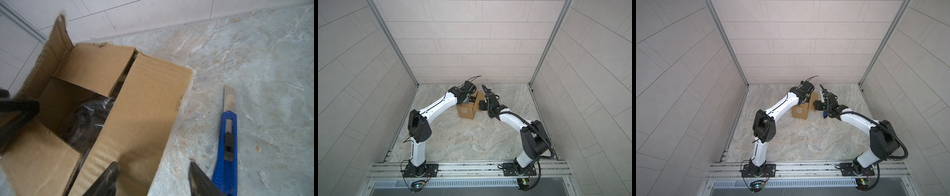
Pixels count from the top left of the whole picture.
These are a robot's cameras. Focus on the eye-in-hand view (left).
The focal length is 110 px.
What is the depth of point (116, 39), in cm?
41.3
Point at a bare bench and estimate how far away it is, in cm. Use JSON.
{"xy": [254, 68], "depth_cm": 23.0}
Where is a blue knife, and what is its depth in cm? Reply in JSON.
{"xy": [228, 144], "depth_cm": 18.7}
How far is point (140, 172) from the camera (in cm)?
8.8
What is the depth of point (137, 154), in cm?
9.3
